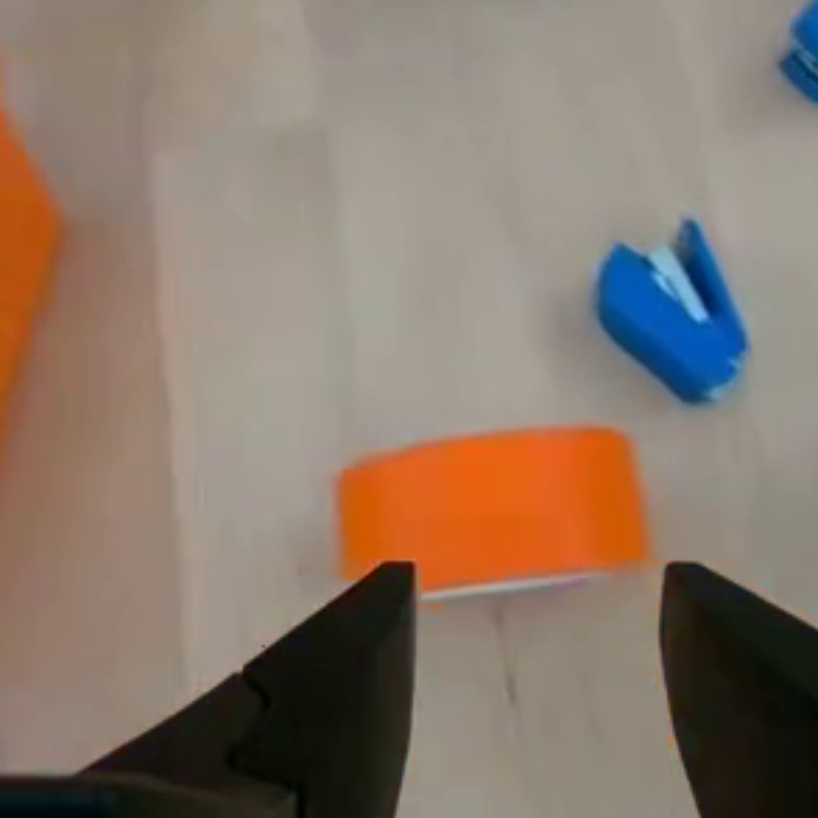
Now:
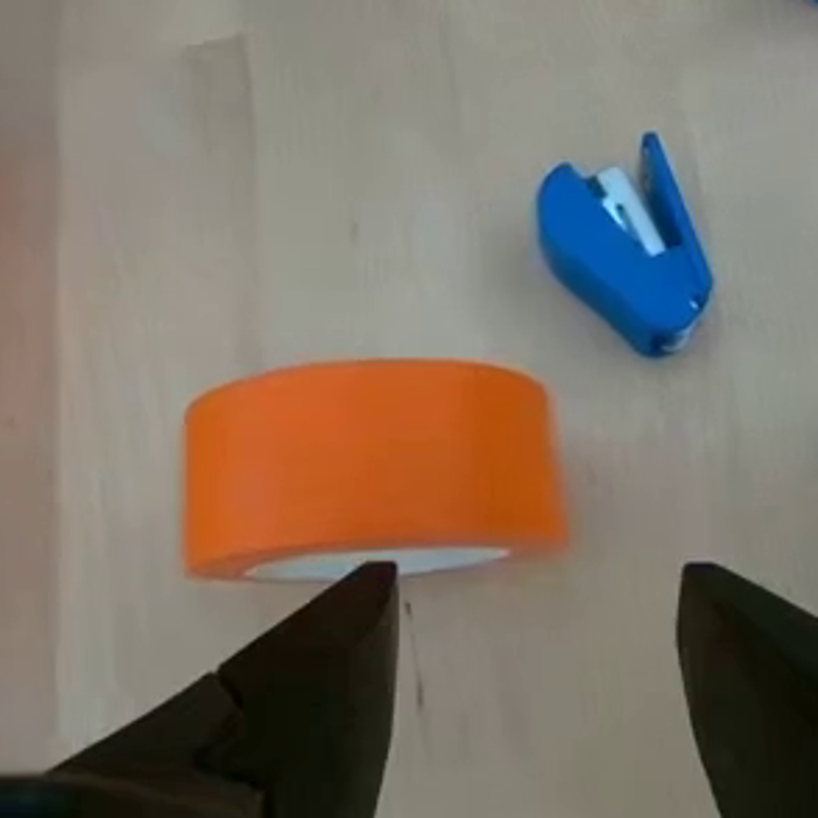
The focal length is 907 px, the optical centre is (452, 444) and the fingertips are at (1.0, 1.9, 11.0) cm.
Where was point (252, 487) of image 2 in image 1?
[406, 539]
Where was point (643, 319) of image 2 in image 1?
[689, 374]
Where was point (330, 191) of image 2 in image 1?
[411, 259]
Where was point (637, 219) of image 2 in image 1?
[684, 291]
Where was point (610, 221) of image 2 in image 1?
[661, 293]
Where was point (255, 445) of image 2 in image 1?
[407, 505]
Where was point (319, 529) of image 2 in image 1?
[464, 570]
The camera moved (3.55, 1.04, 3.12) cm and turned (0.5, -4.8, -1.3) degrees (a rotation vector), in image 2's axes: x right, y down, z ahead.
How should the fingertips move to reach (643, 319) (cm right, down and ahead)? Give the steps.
Same point in image 1: (689, 374)
Lens distortion: small
With the camera's turn undone = (689, 374) rotated by (-0.5, 4.8, 1.3) degrees = (774, 387)
Parallax in x = 774 - 643 = 131 px
Pixels from centre = 774 - 452 = 322 px
Depth = (focal length * move right - pixels from centre * move ahead) / parallax = (907 * 3.55 - 322 * 3.12) / 131 = (3219.85 - 1004.64) / 131 = 2215.21 / 131 = 16.9 cm
Right of the camera = (x - centre x) * depth / focal length = (643 - 452) * 16.9 / 907 = 3.6 cm
Down from the camera = (y - centre y) * depth / focal length = (319 - 444) * 16.9 / 907 = -2.3 cm
From the fingertips = (right, down, depth) - fingertips = (3.6, -2.3, 16.9) - (1.0, 1.9, 11.0) = (2.6, -4.2, 5.9) cm
Is that point where the fingertips would close? no
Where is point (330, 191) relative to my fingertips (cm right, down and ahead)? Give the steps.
Same point in image 1: (411, 259)
Lens distortion: small
With the camera's turn undone = (411, 259) rotated by (-0.5, 4.8, 1.3) degrees = (491, 267)
Parallax in x = 491 - 330 = 161 px
Pixels from centre = 491 - 452 = 39 px
Depth = (focal length * move right - pixels from centre * move ahead) / parallax = (907 * 3.55 - 39 * 3.12) / 161 = (3219.85 - 121.68) / 161 = 3098.17 / 161 = 19.2 cm
Right of the camera = (x - centre x) * depth / focal length = (330 - 452) * 19.2 / 907 = -2.6 cm
Down from the camera = (y - centre y) * depth / focal length = (191 - 444) * 19.2 / 907 = -5.4 cm
From the fingertips = (right, down, depth) - fingertips = (-2.6, -5.4, 19.2) - (1.0, 1.9, 11.0) = (-3.6, -7.3, 8.2) cm
Is that point where the fingertips would close? no
